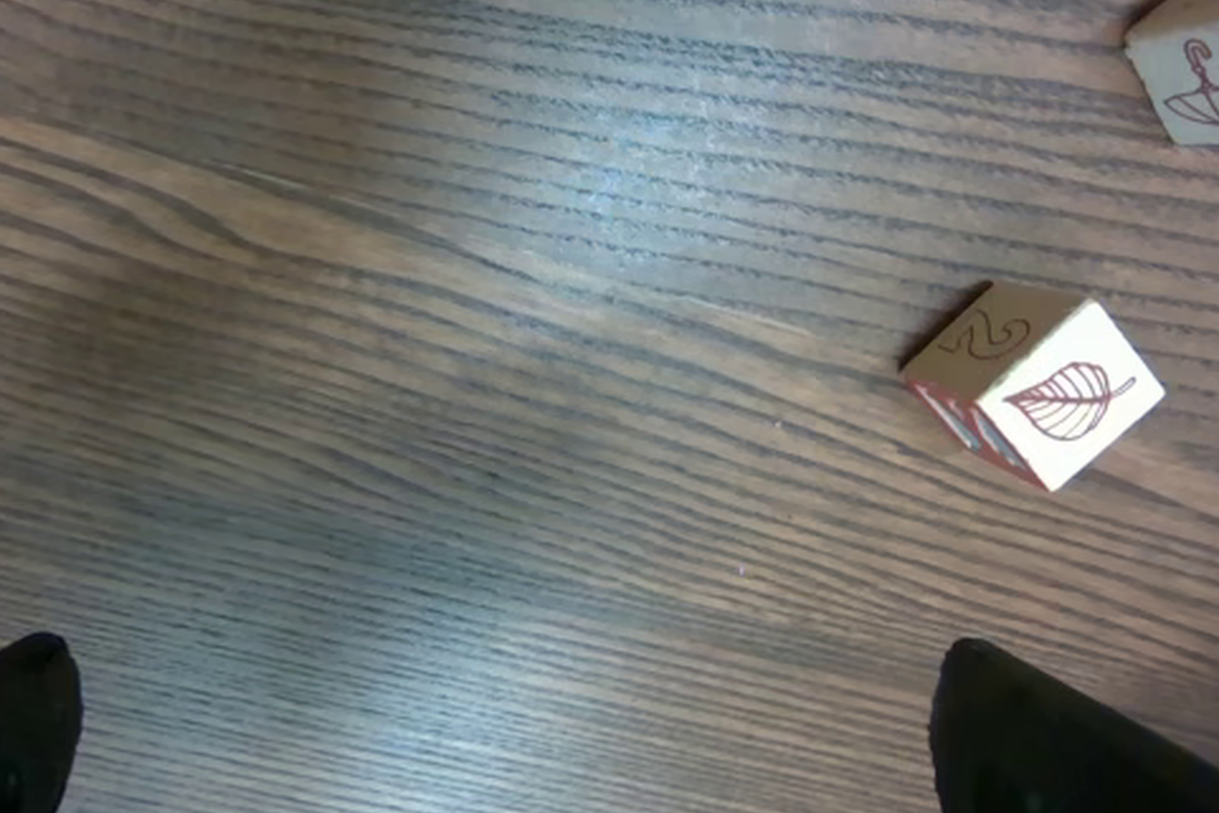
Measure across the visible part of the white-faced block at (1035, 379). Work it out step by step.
True size: about 3.9 cm
Opposite edges: (970, 309), (1101, 450)
Apparent size = sqrt((1101 - 970)^2 + (450 - 309)^2) = 192 px
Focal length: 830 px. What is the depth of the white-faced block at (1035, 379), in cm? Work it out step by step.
Distance = focal length * true size / apparent size = 830 * 3.9 / 192 = 16.9 cm
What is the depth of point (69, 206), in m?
0.174
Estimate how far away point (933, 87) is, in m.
0.180
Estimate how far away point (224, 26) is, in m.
0.168
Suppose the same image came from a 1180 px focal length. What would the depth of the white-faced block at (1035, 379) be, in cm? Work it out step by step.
Distance = focal length * true size / apparent size = 1180 * 3.9 / 192 = 24.0 cm
